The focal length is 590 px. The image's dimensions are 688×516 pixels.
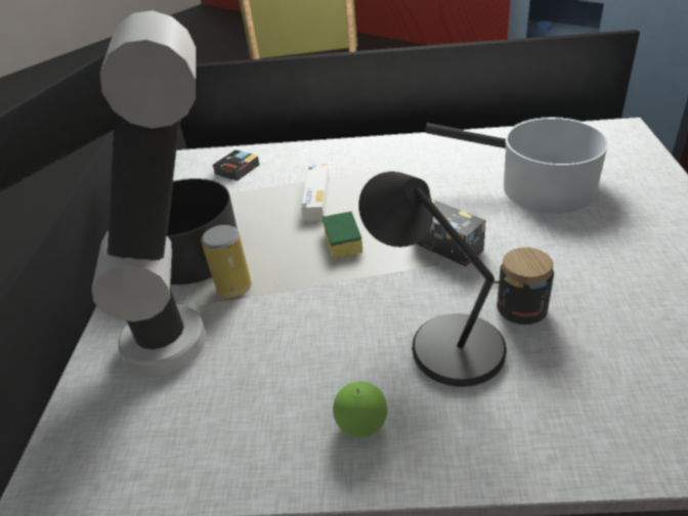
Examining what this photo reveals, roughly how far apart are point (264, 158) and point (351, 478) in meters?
0.913

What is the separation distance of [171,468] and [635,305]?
30.28 inches

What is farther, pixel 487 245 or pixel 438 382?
pixel 487 245

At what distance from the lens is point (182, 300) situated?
1097mm

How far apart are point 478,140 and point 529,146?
0.523ft

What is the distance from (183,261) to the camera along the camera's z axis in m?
1.096

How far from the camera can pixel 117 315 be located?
2.885 ft

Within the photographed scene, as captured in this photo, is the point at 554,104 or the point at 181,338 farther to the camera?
the point at 554,104

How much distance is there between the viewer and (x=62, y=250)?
3.816ft

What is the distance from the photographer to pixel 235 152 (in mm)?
1468

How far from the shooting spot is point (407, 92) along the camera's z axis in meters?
1.587

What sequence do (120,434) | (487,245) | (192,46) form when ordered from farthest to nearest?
(487,245) > (120,434) > (192,46)

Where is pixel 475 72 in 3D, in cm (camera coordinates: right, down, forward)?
(34.6, -48.8, 154.7)

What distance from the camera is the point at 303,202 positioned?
1248 millimetres

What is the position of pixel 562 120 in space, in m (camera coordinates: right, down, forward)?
(0.472, -0.298, 1.268)

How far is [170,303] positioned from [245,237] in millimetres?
327

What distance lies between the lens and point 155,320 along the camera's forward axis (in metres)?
0.923
